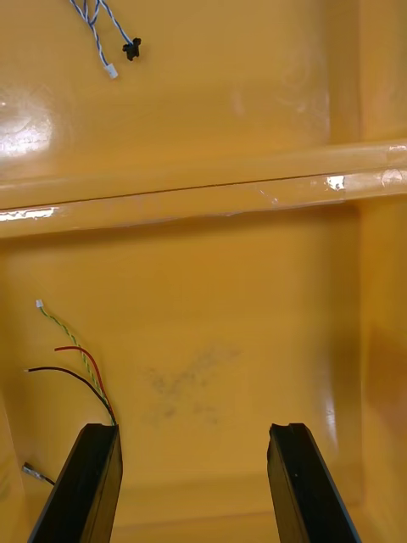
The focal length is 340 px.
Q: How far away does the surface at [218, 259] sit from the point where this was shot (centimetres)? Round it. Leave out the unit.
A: 26
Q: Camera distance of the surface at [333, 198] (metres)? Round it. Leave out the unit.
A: 0.19
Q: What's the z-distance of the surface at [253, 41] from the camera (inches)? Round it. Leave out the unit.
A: 9
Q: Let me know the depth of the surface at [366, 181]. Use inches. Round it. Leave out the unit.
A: 7
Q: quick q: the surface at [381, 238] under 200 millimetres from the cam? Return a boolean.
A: False
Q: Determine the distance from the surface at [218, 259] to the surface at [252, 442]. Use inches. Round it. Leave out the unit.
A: 6
